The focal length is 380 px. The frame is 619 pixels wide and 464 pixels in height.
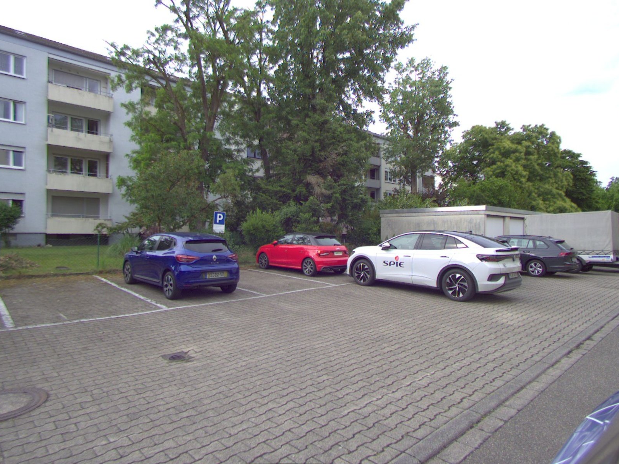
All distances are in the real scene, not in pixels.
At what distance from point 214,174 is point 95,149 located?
11036 millimetres

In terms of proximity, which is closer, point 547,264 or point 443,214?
point 547,264

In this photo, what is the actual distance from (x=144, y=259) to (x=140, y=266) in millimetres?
370

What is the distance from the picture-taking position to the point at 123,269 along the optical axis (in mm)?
10505

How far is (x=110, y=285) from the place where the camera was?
9826 mm

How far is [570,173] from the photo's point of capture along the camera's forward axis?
1686 inches

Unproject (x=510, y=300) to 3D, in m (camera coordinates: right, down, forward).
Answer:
(4.63, 1.52, 9.15)

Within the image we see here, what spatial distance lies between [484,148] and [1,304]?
45180 mm

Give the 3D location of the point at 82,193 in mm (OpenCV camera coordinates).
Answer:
(-16011, -2642, 26271)

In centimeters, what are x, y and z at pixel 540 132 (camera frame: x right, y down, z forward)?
(2414, -1006, 4146)

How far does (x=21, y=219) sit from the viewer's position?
22962 mm

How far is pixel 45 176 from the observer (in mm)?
23740

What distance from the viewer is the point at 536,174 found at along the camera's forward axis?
41.0 meters

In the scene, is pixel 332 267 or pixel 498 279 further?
pixel 332 267

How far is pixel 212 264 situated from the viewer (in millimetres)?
8581

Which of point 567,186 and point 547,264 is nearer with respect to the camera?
point 547,264

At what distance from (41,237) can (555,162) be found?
4866cm

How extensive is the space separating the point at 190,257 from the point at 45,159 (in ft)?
72.6

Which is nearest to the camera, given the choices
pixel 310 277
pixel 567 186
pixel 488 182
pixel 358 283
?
pixel 358 283

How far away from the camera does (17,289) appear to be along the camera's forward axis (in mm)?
8951

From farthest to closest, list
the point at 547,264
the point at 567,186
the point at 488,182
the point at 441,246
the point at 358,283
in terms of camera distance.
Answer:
1. the point at 567,186
2. the point at 488,182
3. the point at 547,264
4. the point at 358,283
5. the point at 441,246

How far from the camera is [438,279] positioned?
944cm

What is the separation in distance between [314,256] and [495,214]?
1107 centimetres
